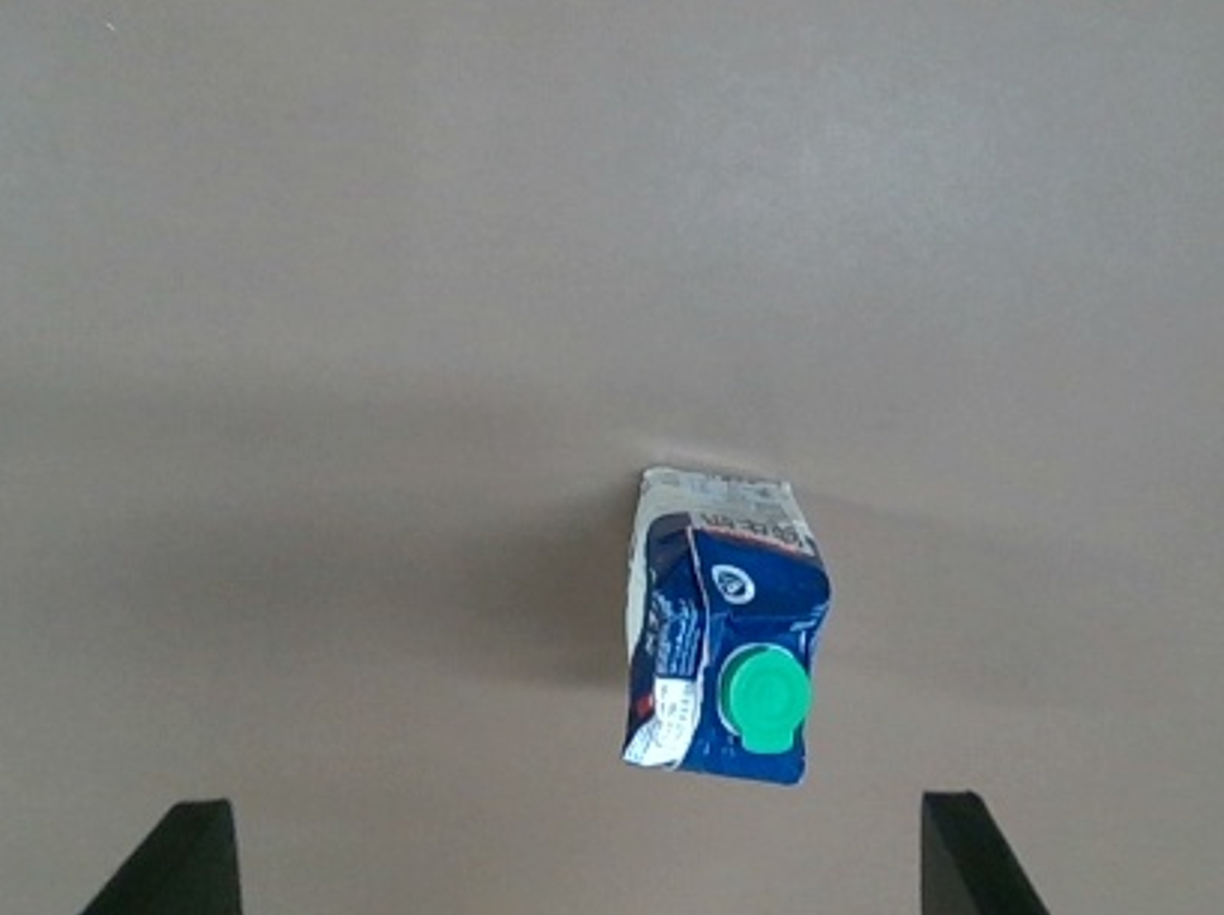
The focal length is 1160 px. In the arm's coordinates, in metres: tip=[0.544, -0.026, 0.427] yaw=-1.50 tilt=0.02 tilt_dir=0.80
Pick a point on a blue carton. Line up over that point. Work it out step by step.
Blue carton: pixel (725, 566)
Where the gripper would land: (640, 426)
Error right in the picture ≈ 0.034 m
Error up in the picture ≈ -0.029 m
Picture right, in the arm's axes = (cos(yaw), sin(yaw)) = (cos(-1.50), sin(-1.50)) = (0.071, -0.997)
Picture up, in the arm's axes = (-sin(yaw), cos(yaw)) = (0.997, 0.071)
Move = error right × picture right + error up × picture up = 0.034 × (0.071, -0.997) + (-0.029) × (0.997, 0.071) = (-0.026, -0.036) m
Target = tip + move = (0.544, -0.026) + (-0.026, -0.036) = (0.518, -0.062) m
Length of the move = √((-0.026)² + (-0.036)²) = 0.044 m
Lined up before the move (within 0.02 m)? 0.044 ≥ 0.02, so no
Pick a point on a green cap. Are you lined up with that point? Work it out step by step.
Green cap: pixel (764, 686)
Where the gripper would land: (640, 426)
Error right in the picture ≈ 0.046 m
Error up in the picture ≈ -0.065 m
Picture right, in the arm's axes = (cos(yaw), sin(yaw)) = (cos(-1.50), sin(-1.50)) = (0.071, -0.997)
Picture up, in the arm's axes = (-sin(yaw), cos(yaw)) = (0.997, 0.071)
Move = error right × picture right + error up × picture up = 0.046 × (0.071, -0.997) + (-0.065) × (0.997, 0.071) = (-0.062, -0.050) m
Target = tip + move = (0.544, -0.026) + (-0.062, -0.050) = (0.482, -0.076) m
Length of the move = √((-0.062)² + (-0.050)²) = 0.080 m
Lined up (within 0.02 m)? 0.080 ≥ 0.02, so no
